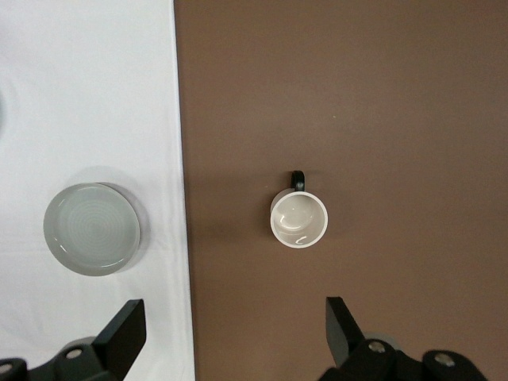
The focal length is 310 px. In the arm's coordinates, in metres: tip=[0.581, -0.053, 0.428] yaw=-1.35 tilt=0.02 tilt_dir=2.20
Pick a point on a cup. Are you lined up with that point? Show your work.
Cup: pixel (298, 216)
Going straight down, the gripper lands at: (252, 195)
Offset right in the picture ≈ 0.086 m
Offset up in the picture ≈ -0.041 m
Picture right, in the arm's axes = (cos(yaw), sin(yaw)) = (cos(-1.35), sin(-1.35)) = (0.219, -0.976)
Picture up, in the arm's axes = (-sin(yaw), cos(yaw)) = (0.976, 0.219)
Move = offset right × picture right + offset up × picture up = 0.086 × (0.219, -0.976) + (-0.041) × (0.976, 0.219) = (-0.021, -0.093) m
Goal = tip + move = (0.581, -0.053) + (-0.021, -0.093) = (0.560, -0.146) m
Length of the move = √((-0.021)² + (-0.093)²) = 0.095 m
Lined up (within 0.02 m)? 0.095 ≥ 0.02, so no
